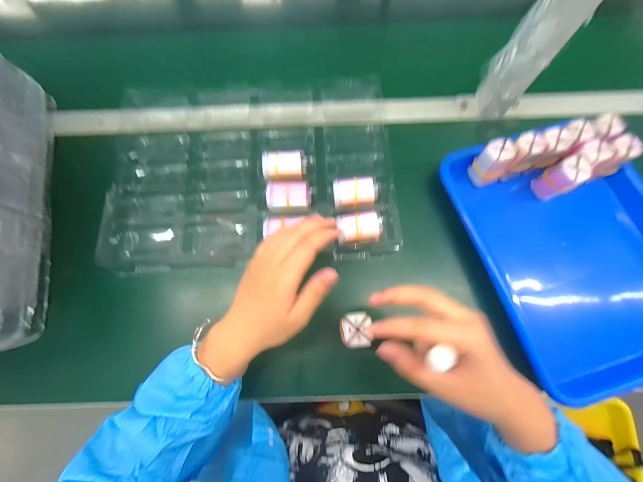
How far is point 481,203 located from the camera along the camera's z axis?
382mm

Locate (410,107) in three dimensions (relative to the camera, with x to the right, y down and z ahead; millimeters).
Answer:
(149, -223, 451)

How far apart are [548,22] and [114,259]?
60.4 cm

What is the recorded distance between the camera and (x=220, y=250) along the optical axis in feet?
1.24

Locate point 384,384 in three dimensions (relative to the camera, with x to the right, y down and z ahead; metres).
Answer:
(0.081, 0.184, 0.347)

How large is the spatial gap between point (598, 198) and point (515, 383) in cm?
32.5

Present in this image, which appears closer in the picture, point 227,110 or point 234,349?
point 234,349

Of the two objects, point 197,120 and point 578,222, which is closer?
point 578,222

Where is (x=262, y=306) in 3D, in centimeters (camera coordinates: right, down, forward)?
(-5.4, 6.0, 24.8)

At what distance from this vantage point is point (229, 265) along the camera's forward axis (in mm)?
368

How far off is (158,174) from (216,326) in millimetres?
283

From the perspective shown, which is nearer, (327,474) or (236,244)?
(327,474)

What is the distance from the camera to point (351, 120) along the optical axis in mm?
444

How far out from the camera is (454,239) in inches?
15.20

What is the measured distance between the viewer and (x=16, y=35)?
0.42m

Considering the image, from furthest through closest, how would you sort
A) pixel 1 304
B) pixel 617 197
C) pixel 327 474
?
pixel 617 197 → pixel 1 304 → pixel 327 474

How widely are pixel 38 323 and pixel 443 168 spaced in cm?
57.0

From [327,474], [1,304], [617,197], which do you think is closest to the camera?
[327,474]

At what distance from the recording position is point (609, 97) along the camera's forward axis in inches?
20.87

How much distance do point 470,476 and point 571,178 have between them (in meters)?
0.34

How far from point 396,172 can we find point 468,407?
0.34 m

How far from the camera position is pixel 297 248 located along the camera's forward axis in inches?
10.11

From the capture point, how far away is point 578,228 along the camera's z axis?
0.38 m
